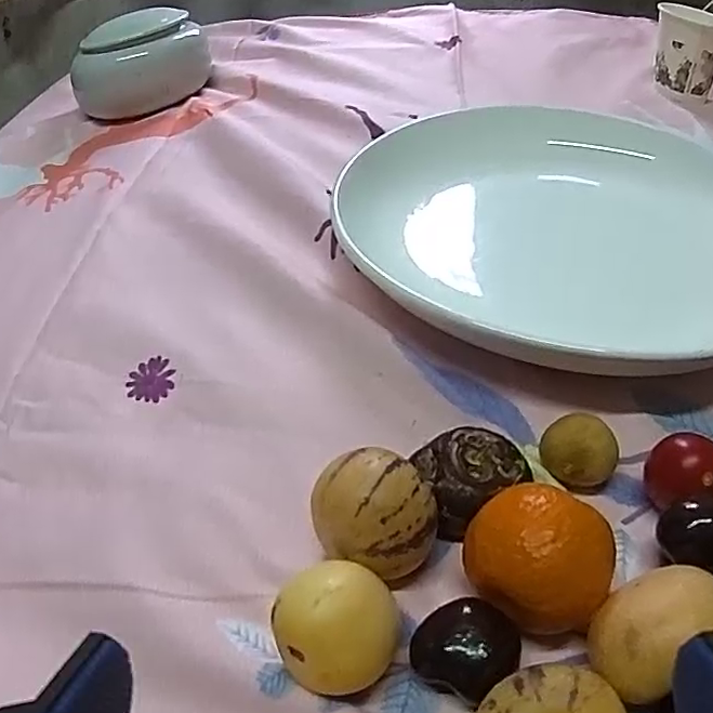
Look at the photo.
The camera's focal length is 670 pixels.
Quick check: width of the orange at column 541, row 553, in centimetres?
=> about 4.6 cm
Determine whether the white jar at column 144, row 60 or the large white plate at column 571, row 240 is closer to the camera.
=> the large white plate
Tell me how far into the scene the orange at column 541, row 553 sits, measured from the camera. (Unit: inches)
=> about 7.2 in
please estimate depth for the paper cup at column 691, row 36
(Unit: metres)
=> about 0.453 m
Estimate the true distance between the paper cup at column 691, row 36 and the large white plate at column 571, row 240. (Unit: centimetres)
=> about 30.9 cm
